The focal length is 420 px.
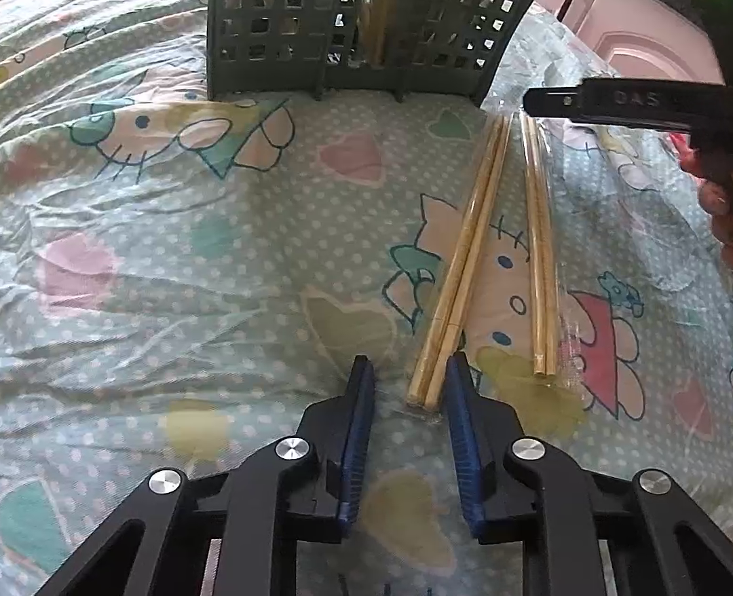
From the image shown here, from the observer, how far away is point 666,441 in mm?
130

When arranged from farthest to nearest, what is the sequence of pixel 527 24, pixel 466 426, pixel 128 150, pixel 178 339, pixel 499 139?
pixel 527 24
pixel 499 139
pixel 128 150
pixel 178 339
pixel 466 426

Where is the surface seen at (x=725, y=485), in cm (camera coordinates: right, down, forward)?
(15.5, 8.8, 11.9)

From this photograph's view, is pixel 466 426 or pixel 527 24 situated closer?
pixel 466 426

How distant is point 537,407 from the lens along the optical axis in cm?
13.0

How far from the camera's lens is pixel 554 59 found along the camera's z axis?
13.55 inches

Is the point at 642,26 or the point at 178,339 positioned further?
the point at 642,26

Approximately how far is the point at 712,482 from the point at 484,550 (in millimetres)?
116

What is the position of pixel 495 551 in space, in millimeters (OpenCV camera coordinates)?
(35, 73, 99)

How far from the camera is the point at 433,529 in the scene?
0.10m

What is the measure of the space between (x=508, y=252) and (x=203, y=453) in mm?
138

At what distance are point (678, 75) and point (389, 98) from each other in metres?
0.49

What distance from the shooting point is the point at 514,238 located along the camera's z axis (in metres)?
0.17

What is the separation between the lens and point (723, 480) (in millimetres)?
121

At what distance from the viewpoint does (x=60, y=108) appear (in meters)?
0.15

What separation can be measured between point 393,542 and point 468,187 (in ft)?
0.50

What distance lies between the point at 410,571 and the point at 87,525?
8.6 centimetres

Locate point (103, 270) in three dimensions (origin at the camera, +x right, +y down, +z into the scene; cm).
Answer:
(-8.8, -0.8, 12.0)

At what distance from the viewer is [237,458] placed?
10.1 cm

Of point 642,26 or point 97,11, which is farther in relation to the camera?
point 642,26

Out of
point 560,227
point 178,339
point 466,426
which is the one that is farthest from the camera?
point 560,227

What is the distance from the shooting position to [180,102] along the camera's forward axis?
164mm
